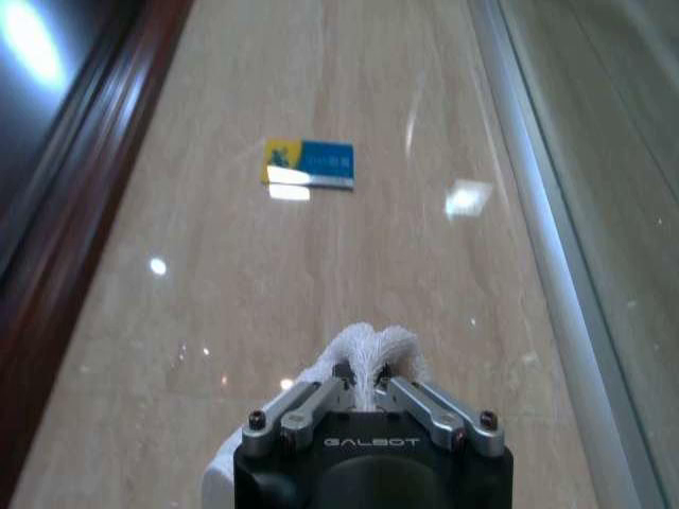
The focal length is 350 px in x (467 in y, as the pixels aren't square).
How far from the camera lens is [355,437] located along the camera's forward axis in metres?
0.139

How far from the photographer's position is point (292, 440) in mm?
130

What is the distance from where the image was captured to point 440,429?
13.8 centimetres

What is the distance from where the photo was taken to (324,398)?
154 millimetres

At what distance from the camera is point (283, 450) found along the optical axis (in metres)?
0.131

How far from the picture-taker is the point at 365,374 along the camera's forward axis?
0.193 meters
